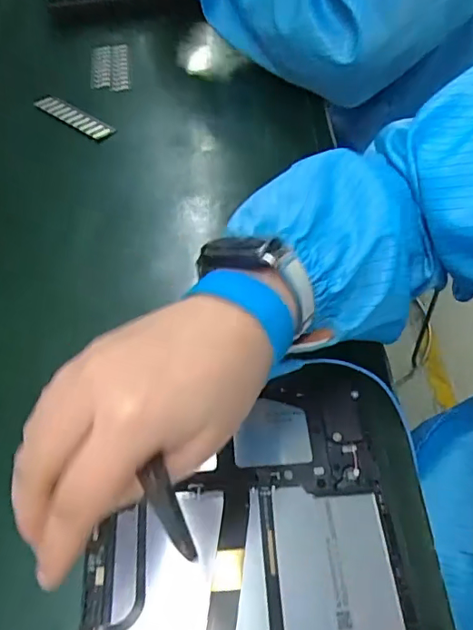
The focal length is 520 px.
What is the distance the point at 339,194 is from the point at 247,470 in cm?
15.1

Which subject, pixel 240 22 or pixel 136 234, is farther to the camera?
pixel 240 22

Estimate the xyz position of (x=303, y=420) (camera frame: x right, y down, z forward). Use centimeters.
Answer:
(3.8, 6.0, 29.1)

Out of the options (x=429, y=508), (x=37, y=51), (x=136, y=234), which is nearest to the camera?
(x=429, y=508)

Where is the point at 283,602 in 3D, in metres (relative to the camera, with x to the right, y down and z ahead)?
(0.022, 0.134, 0.238)

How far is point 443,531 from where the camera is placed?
0.359 meters

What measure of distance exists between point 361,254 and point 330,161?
5.6 cm

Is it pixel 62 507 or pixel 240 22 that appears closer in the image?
pixel 62 507

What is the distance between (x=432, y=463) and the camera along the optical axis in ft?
1.309

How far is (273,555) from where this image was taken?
250mm

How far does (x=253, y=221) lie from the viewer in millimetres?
274

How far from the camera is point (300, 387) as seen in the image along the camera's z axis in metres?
0.304

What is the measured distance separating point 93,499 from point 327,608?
12.7 cm

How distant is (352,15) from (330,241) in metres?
0.284

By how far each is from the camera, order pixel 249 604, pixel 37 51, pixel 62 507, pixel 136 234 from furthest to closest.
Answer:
pixel 37 51
pixel 136 234
pixel 249 604
pixel 62 507

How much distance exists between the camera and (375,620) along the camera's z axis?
230 mm

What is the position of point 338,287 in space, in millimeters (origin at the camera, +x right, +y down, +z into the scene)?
(49, -13, 254)

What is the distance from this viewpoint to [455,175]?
0.272 metres

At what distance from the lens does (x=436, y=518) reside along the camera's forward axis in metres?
0.369

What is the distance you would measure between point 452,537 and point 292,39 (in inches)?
17.02

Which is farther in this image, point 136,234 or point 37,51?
point 37,51

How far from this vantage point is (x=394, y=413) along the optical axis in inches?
12.15

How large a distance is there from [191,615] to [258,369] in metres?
0.128
